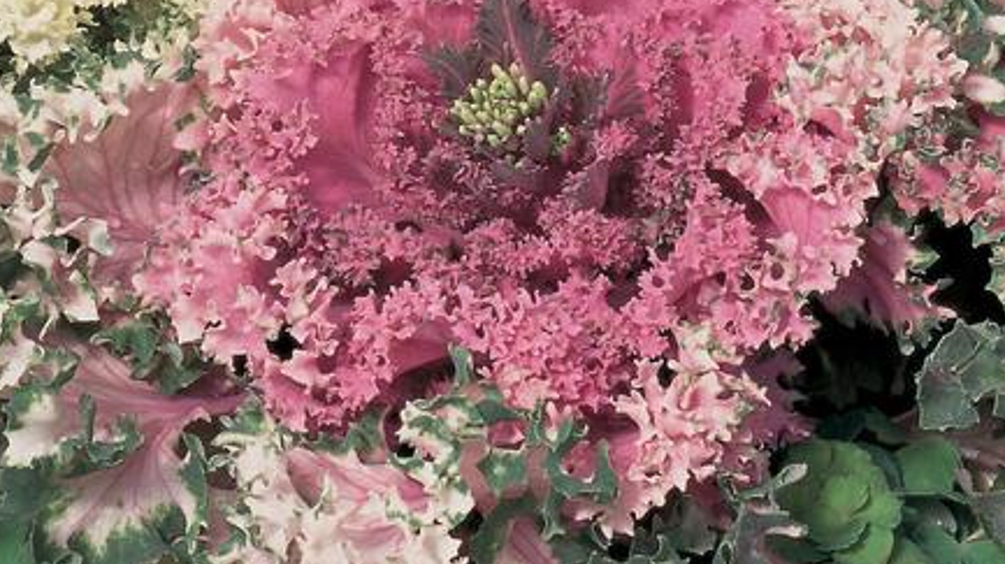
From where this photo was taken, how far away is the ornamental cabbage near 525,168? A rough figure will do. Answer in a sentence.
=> Its depth is about 0.86 m.
